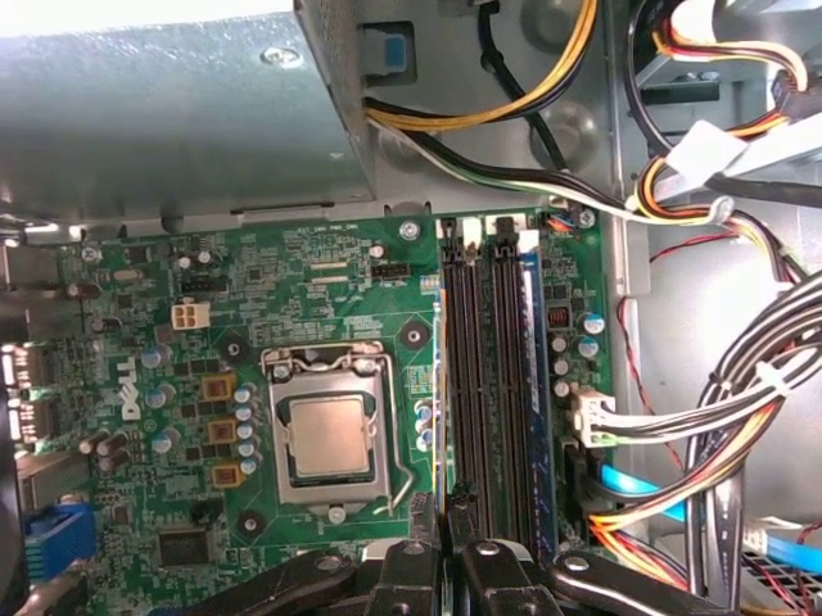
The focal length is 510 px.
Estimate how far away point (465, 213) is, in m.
0.209
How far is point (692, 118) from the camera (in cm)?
21.3
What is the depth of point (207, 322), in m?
0.210
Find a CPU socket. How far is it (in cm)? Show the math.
Location: (329, 420)
Edge pixels: (325, 345), (339, 508)
Apparent span = sqrt((339 - 325)^2 + (508 - 345)^2) = 164 px
Actual span ≈ 6.8 cm
Depth = focal length * actual span / apparent span = 510 * 6.8 / 164 = 21.1 cm
